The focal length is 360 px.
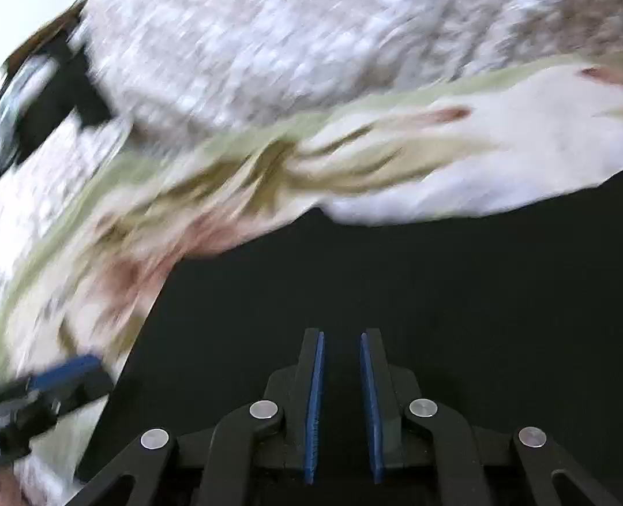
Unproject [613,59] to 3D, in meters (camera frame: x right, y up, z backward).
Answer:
(0.347, 0.229, -0.254)

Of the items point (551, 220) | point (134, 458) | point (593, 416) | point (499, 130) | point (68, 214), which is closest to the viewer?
point (134, 458)

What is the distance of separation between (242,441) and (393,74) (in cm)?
46.1

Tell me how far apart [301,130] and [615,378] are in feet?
1.353

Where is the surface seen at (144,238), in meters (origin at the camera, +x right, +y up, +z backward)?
(-0.204, 0.017, -0.400)

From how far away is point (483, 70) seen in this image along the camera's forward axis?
0.371 metres

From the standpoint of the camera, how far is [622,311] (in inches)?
3.89

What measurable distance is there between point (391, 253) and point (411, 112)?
211 millimetres

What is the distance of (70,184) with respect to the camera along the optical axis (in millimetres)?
512

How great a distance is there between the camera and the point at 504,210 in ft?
0.585

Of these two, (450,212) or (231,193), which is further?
(231,193)

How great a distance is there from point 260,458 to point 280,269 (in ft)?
0.534

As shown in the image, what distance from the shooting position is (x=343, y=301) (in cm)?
18.4

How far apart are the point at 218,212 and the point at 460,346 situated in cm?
29.3

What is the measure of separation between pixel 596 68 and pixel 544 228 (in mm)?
252

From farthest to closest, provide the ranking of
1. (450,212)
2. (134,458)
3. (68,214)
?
(68,214), (450,212), (134,458)

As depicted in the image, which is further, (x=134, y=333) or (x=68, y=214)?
(x=68, y=214)

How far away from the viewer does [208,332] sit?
213 millimetres

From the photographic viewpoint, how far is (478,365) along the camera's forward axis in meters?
0.123

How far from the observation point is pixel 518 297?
135mm

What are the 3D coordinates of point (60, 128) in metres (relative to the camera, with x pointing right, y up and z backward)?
(-0.498, 0.240, -0.540)

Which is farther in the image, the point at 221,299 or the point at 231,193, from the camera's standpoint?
the point at 231,193

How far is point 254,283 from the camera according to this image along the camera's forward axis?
229mm
